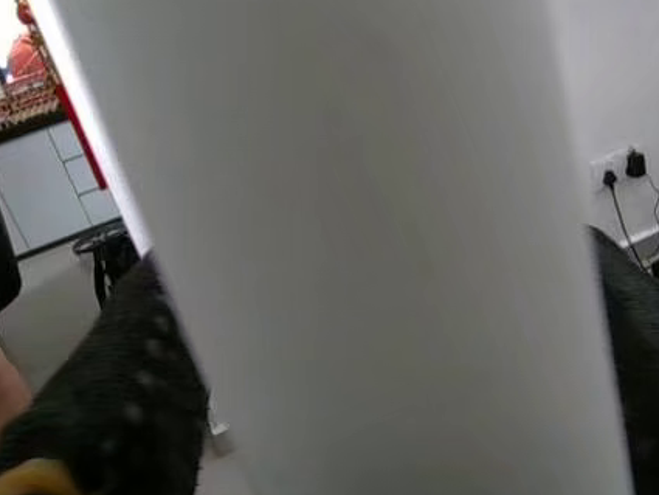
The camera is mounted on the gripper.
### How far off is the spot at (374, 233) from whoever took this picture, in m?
Approximately 0.053 m

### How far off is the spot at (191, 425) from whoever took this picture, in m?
Approximately 0.075 m

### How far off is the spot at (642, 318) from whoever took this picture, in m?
Approximately 0.069 m

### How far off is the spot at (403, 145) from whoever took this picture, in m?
Approximately 0.050 m

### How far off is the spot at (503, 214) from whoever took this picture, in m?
Approximately 0.053 m

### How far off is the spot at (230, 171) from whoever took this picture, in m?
Approximately 0.052 m

